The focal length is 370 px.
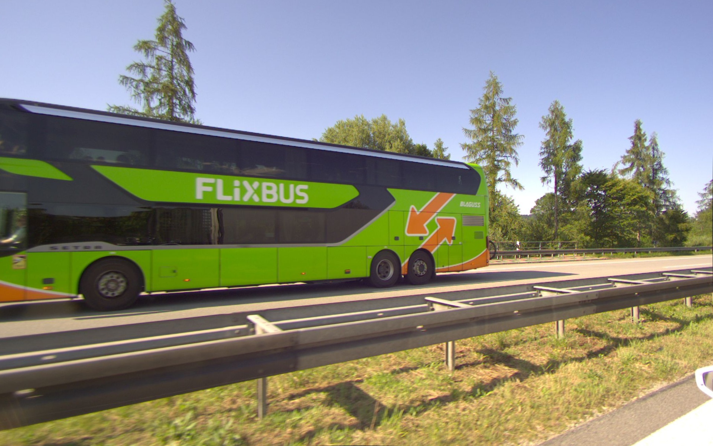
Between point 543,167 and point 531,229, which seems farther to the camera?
point 543,167

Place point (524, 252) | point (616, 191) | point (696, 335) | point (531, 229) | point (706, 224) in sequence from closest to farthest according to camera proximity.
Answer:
point (696, 335) → point (524, 252) → point (531, 229) → point (616, 191) → point (706, 224)

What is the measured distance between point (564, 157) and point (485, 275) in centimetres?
2455

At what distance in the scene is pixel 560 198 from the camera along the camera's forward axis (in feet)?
112

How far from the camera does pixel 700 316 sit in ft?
19.1

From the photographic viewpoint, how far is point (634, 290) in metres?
5.29

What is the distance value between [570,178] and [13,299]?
34.7m

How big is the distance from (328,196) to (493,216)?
21.9ft

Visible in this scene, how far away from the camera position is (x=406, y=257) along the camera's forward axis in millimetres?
11207

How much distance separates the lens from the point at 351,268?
10.2m

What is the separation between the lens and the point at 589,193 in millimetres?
33942

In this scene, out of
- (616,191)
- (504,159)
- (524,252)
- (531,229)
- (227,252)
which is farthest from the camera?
(616,191)

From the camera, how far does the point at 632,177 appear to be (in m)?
39.2

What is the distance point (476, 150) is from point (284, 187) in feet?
87.9

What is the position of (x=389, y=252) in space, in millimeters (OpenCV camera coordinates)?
(911, 757, 10871)

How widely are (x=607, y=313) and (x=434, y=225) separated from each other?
605cm

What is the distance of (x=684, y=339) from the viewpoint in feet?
16.0

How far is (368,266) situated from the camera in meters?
10.5

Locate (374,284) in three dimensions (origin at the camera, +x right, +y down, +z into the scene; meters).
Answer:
(0.45, 1.63, 10.63)

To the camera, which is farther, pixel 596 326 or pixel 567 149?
pixel 567 149

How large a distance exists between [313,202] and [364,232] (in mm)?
1794

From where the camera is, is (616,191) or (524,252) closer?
(524,252)

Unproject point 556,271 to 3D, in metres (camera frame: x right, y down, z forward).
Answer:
(7.78, 1.73, 14.43)
